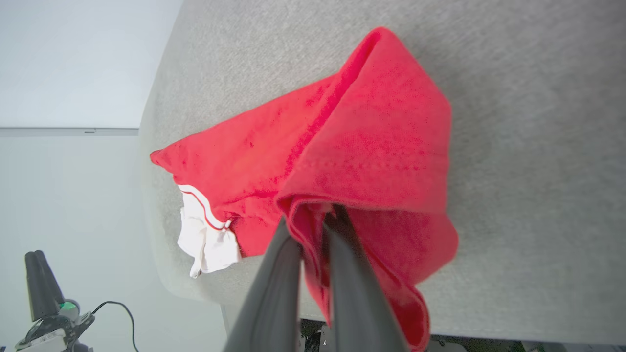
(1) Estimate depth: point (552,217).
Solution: The camera is 10.4 cm from point (552,217).
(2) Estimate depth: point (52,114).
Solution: The camera is 78.3 cm from point (52,114).
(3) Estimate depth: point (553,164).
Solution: The camera is 10.2 cm from point (553,164).
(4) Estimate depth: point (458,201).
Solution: The camera is 12.9 cm from point (458,201).
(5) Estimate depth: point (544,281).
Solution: The camera is 11.0 cm from point (544,281).
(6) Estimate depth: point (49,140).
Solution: The camera is 83.2 cm from point (49,140).
